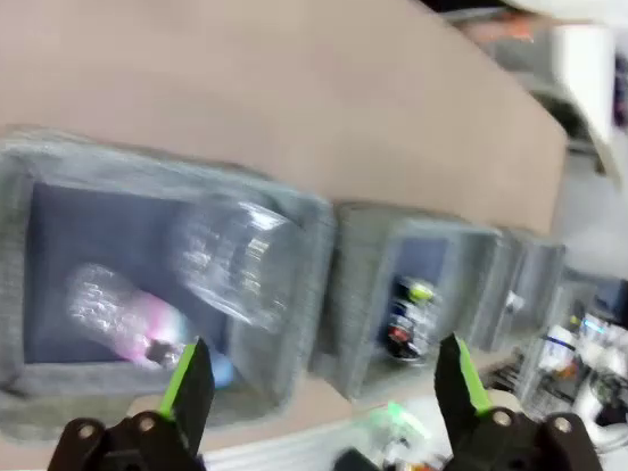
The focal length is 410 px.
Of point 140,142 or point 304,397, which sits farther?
point 304,397

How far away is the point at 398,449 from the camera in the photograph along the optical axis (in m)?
0.93

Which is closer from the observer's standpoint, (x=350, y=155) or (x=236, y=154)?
(x=236, y=154)

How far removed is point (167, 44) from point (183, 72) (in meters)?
0.03

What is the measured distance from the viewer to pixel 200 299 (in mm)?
384

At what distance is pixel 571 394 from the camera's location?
1.90 metres

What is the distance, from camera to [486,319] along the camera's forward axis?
0.68 meters

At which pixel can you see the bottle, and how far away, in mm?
(121,311), 292 mm

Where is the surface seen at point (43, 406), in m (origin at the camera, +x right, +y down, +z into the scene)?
(-0.232, 0.147, 0.280)

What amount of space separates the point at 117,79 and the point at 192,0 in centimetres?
9.8

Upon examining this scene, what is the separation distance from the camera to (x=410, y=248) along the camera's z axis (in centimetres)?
56.2

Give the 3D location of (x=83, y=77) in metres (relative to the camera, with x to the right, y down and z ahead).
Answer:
(-0.181, -0.126, 0.276)

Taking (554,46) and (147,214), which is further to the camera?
(554,46)

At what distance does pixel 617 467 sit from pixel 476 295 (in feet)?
10.53

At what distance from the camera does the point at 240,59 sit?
1.174ft

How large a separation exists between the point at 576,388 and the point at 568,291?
2.034ft

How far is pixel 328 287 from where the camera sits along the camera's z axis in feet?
1.49

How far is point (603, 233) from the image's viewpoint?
112.33 inches
